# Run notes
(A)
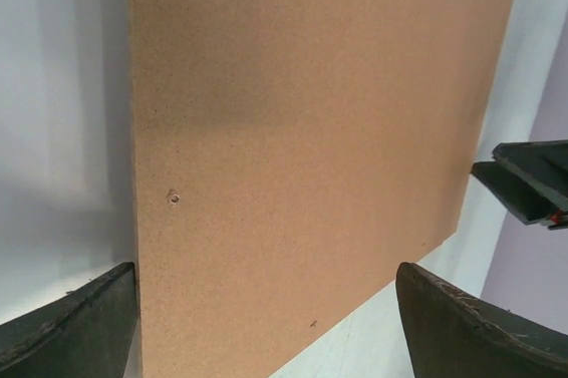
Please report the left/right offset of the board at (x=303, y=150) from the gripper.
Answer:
0.5 inches right
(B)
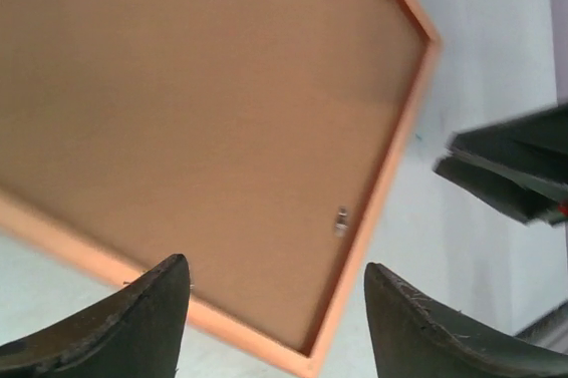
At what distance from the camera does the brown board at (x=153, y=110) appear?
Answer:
9.8 inches
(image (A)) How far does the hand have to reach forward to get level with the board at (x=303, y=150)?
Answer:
3.2 inches
